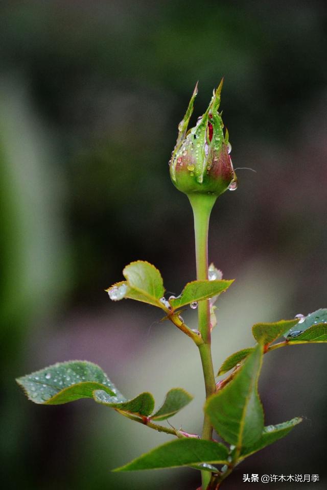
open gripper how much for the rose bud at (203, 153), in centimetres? 1.8 centimetres
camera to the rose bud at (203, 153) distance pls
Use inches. 10.4 inches
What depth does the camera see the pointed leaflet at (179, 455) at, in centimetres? 23.1 centimetres
